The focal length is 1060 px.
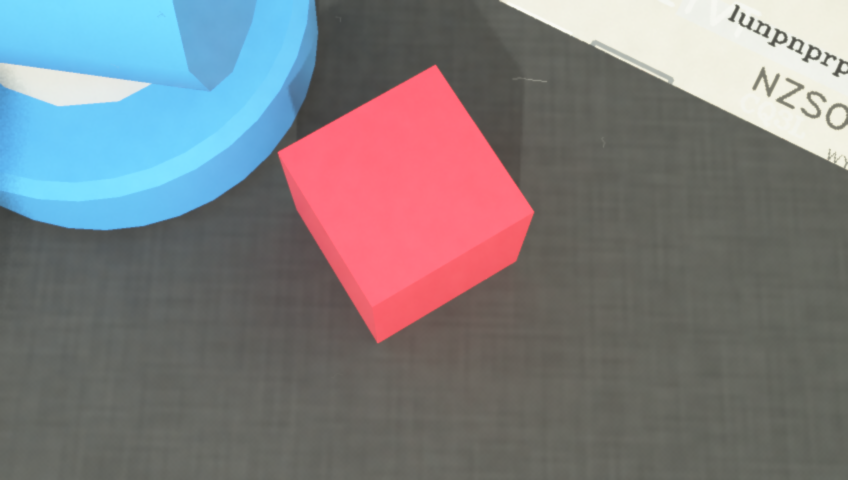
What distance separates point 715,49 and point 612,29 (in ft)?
0.109

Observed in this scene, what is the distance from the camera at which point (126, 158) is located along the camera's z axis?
0.949 feet

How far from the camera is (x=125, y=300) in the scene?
314 mm

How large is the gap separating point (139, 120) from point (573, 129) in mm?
131

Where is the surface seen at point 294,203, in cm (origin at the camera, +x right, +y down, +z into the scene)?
(-3.9, -1.1, 32.3)

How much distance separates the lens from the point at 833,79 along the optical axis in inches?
13.25

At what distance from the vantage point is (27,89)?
289mm

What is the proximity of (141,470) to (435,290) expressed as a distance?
98 mm

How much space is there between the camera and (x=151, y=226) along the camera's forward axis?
320 millimetres

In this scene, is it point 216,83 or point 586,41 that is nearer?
point 216,83

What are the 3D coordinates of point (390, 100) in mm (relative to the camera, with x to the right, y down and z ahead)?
(-9, -37, 281)

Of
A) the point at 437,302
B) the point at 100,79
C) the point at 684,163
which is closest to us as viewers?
the point at 100,79

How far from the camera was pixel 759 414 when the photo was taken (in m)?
0.307

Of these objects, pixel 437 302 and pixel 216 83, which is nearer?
pixel 216 83

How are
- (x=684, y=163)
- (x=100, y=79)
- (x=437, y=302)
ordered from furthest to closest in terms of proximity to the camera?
(x=684, y=163)
(x=437, y=302)
(x=100, y=79)

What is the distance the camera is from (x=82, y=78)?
27.9 cm

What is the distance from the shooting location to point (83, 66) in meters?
0.242

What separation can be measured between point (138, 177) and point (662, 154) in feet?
0.515

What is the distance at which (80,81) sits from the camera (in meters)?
0.280

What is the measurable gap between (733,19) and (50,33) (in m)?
0.216

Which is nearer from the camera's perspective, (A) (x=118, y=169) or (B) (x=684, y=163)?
(A) (x=118, y=169)

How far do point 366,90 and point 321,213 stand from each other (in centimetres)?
7.4

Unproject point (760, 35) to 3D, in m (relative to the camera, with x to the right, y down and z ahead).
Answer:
(0.108, -0.066, 0.341)
